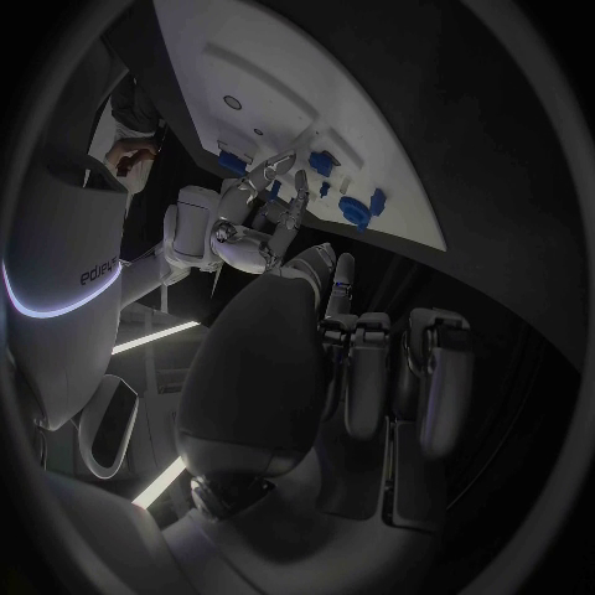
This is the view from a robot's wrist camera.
Query: Looking at this photo, what's the depth of point (169,321) (centimeters)? Roughly is fine. Just the number.
Result: 219
Query: How far does point (402,238) lie from the point of view of this shot (centimeters)? Roughly is fine. Just the number.
Result: 27
Query: What's the camera depth reading for point (165,405) (centimeters)? Roughly is fine. Just the number.
Result: 166
Query: Now find how far point (165,405) is from point (310,127). (Unit: centimeters) Roughly is fine. Just the number.
Result: 270
